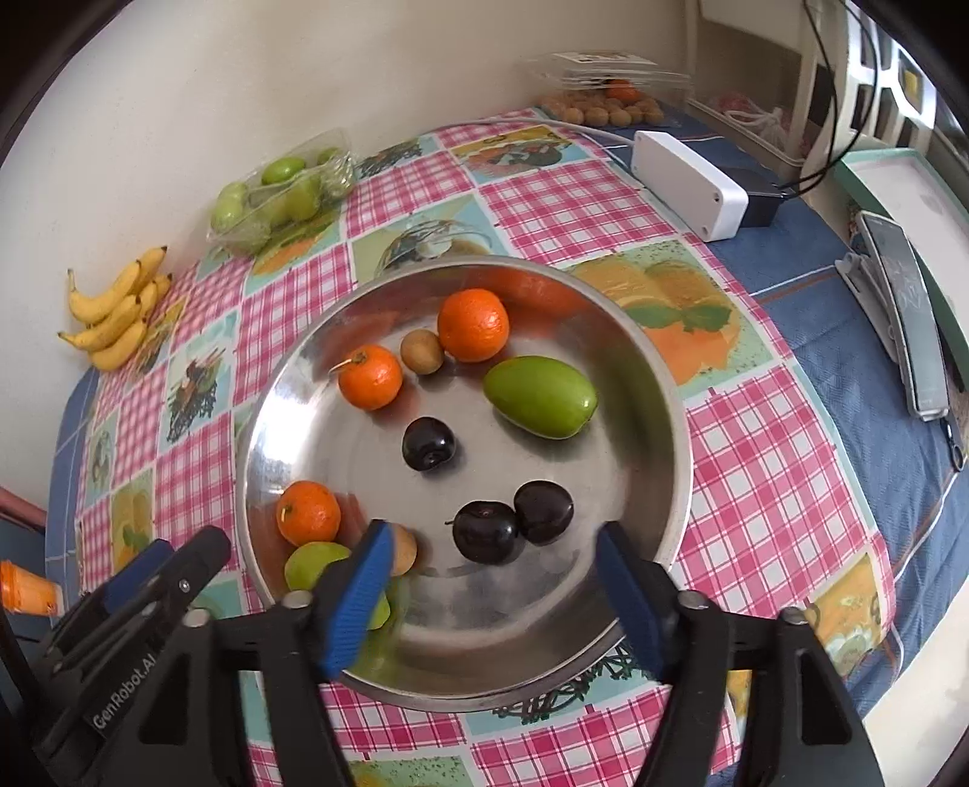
Tell me how wide the dark plum located at <486, 528> is. Give it in m.
The dark plum located at <486, 528>: about 0.028 m.
Please work out how wide the dark cherry located at <543, 507> is. Give it in m.
My estimate is 0.026 m.
Estimate the camera's range to the metal bowl. Give it in m.
Looks like 0.155 m.
For this image, determine the depth of the dark plum located at <486, 528>. Give it in m.
About 0.151 m.
The dark cherry located at <543, 507> is how far from the camera, in m?
0.155 m or so.
